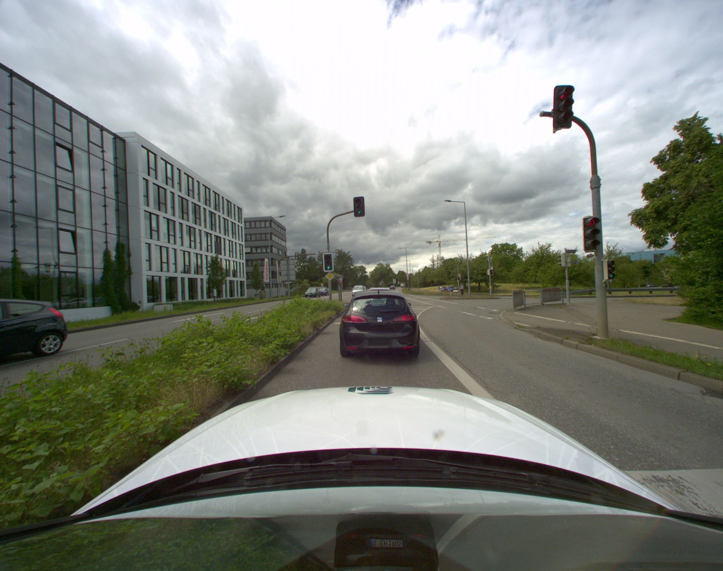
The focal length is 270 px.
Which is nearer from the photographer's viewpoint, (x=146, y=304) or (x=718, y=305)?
(x=718, y=305)

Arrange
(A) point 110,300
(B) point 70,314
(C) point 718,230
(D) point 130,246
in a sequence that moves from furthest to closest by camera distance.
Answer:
(D) point 130,246 → (A) point 110,300 → (C) point 718,230 → (B) point 70,314

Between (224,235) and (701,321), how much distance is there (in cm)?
5256

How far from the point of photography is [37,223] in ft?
68.7

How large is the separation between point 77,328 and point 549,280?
154ft

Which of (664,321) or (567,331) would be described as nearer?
(567,331)

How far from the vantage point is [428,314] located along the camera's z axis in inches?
559

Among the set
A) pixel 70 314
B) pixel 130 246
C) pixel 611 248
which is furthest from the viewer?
pixel 611 248

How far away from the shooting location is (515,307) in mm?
14622

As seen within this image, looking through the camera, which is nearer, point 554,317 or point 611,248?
point 554,317

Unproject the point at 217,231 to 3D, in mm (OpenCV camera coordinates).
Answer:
(-24246, -8441, 44150)

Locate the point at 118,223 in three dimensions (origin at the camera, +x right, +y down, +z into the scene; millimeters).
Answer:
(-26299, -6340, 28659)

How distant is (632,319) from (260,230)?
73484 mm

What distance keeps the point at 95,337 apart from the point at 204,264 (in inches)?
1337

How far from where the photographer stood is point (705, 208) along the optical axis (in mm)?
9372

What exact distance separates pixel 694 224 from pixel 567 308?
22.3ft

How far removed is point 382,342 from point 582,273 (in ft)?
149

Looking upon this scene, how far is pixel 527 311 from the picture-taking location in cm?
1377

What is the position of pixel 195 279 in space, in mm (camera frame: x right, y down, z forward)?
(-23978, -661, 37804)

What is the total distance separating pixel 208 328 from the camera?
5.80 metres

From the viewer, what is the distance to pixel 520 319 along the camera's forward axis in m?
11.3

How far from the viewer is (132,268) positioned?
28.5 metres

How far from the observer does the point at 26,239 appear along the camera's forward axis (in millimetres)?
23828
